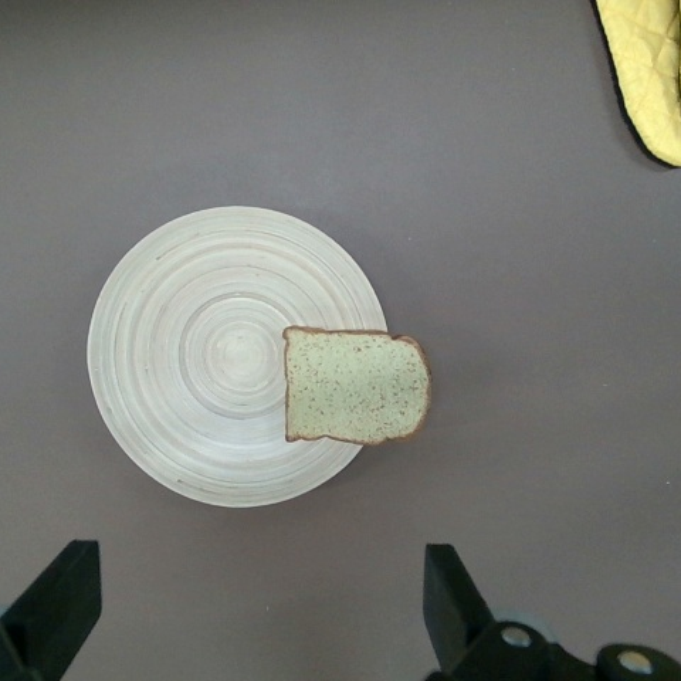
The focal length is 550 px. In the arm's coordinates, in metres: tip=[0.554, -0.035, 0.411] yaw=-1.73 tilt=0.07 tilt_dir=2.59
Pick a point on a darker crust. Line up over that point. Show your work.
Darker crust: pixel (305, 329)
Where the gripper would land: (299, 349)
Offset right in the image ≈ 0.006 m
Offset up in the image ≈ 0.019 m
Image right, in the arm's axes = (cos(yaw), sin(yaw)) = (cos(-1.73), sin(-1.73)) = (-0.159, -0.987)
Image up, in the arm's axes = (-sin(yaw), cos(yaw)) = (0.987, -0.159)
Move = offset right · image right + offset up · image up = 0.006 · (-0.159, -0.987) + 0.019 · (0.987, -0.159) = (0.018, -0.009) m
New position = tip + move = (0.554, -0.035) + (0.018, -0.009) = (0.572, -0.044) m
Length of the move = √(0.018² + (-0.009)²) = 0.02012 m
Lined up already (within 0.02 m)? 0.02012 ≥ 0.02, so no
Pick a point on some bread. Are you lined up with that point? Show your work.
Bread: pixel (356, 383)
Where the gripper would land: (299, 349)
Offset right in the image ≈ 0.055 m
Offset up in the image ≈ -0.031 m
Image right, in the arm's axes = (cos(yaw), sin(yaw)) = (cos(-1.73), sin(-1.73)) = (-0.159, -0.987)
Image up, in the arm's axes = (-sin(yaw), cos(yaw)) = (0.987, -0.159)
Move = offset right · image right + offset up · image up = 0.055 · (-0.159, -0.987) + (-0.031) · (0.987, -0.159) = (-0.039, -0.049) m
New position = tip + move = (0.554, -0.035) + (-0.039, -0.049) = (0.515, -0.084) m
Length of the move = √((-0.039)² + (-0.049)²) = 0.063 m
Lined up (within 0.02 m)? 0.063 ≥ 0.02, so no
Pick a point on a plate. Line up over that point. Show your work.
Plate: pixel (192, 312)
Where the gripper would land: (299, 349)
Offset right in the image ≈ -0.110 m
Offset up in the image ≈ 0.037 m
Image right, in the arm's axes = (cos(yaw), sin(yaw)) = (cos(-1.73), sin(-1.73)) = (-0.159, -0.987)
Image up, in the arm's axes = (-sin(yaw), cos(yaw)) = (0.987, -0.159)
Move = offset right · image right + offset up · image up = -0.110 · (-0.159, -0.987) + 0.037 · (0.987, -0.159) = (0.054, 0.103) m
New position = tip + move = (0.554, -0.035) + (0.054, 0.103) = (0.608, 0.068) m
Length of the move = √(0.054² + 0.103²) = 0.116 m
Lined up already (within 0.02 m)? 0.116 ≥ 0.02, so no
